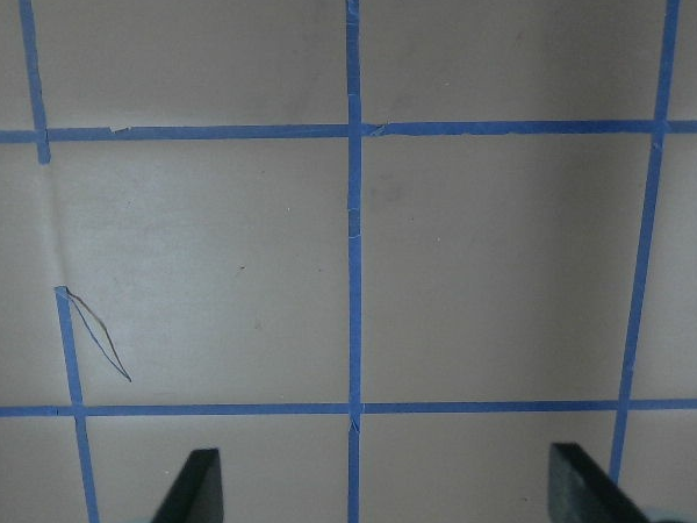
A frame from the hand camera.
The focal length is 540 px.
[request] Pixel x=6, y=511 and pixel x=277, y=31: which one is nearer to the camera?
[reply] Pixel x=277, y=31.
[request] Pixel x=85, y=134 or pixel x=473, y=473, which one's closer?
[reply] Pixel x=85, y=134.
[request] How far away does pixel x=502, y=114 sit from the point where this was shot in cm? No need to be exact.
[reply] 42 cm.
